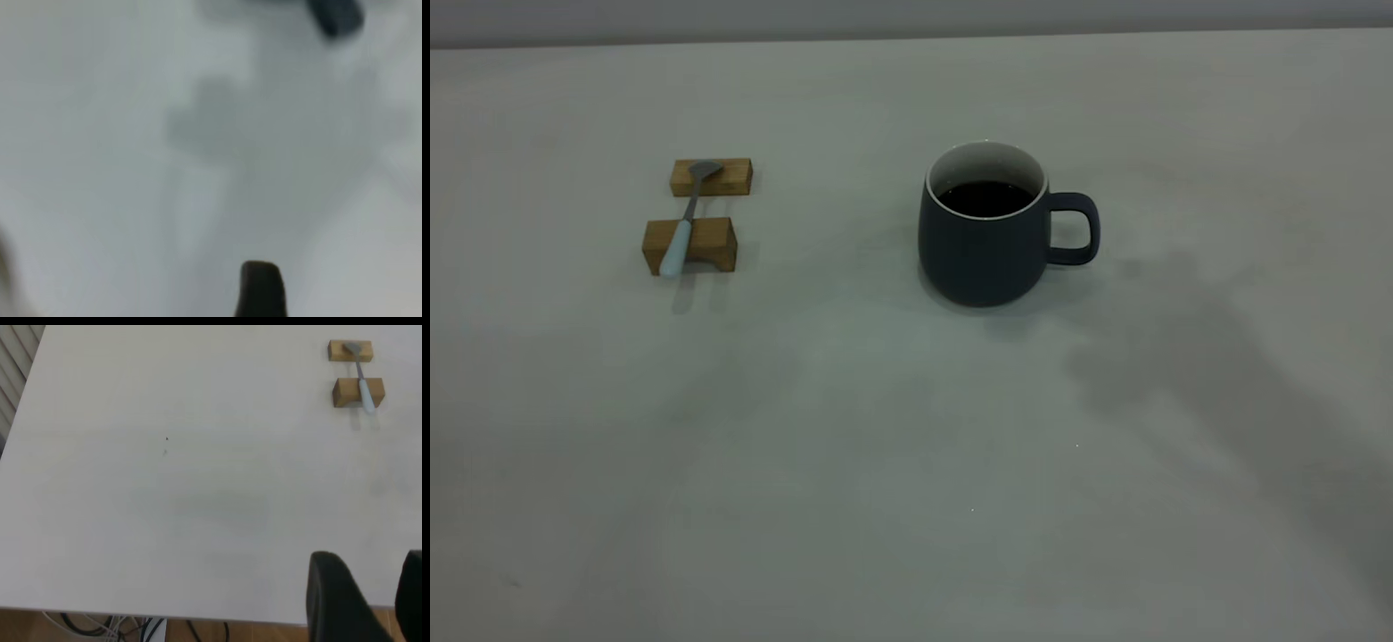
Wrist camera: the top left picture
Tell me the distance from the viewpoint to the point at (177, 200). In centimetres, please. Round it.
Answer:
About 44 cm.
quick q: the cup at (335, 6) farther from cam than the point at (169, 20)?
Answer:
no
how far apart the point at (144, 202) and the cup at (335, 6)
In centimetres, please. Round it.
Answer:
My estimate is 19 cm.
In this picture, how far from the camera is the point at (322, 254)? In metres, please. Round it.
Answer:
I'd estimate 0.45 m.
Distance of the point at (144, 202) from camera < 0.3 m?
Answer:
no
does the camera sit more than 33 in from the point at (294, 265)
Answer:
no
